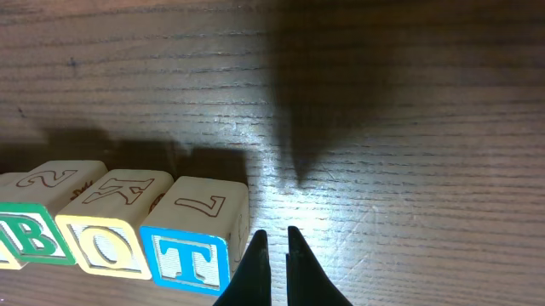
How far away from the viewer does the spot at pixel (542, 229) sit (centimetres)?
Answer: 9.9 centimetres.
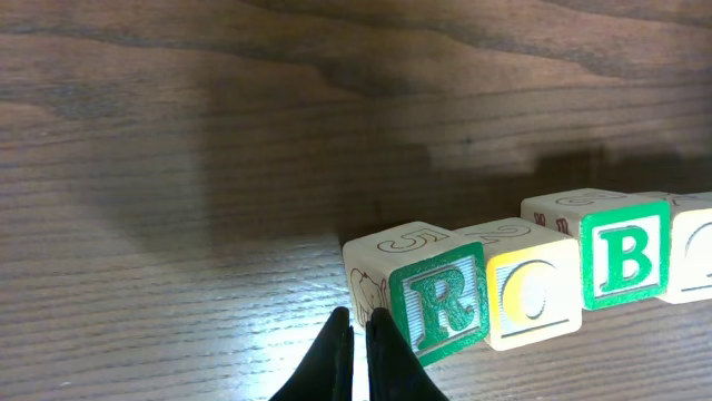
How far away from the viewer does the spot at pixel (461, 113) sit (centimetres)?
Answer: 12.3 centimetres.
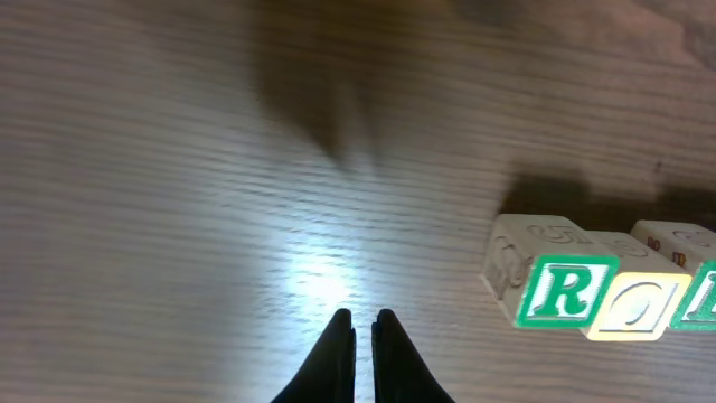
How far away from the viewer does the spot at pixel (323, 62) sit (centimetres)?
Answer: 11.3 centimetres.
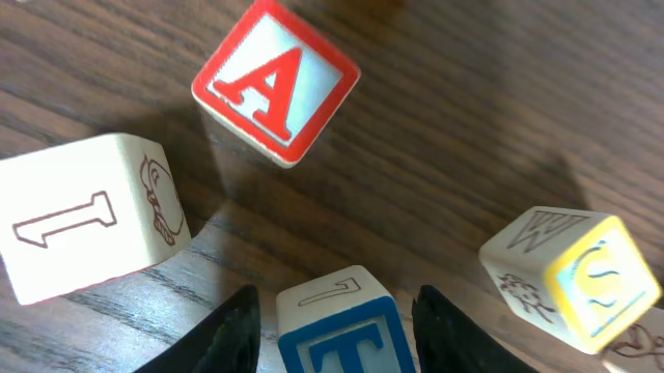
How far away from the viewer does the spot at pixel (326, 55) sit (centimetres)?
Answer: 7.8 centimetres.
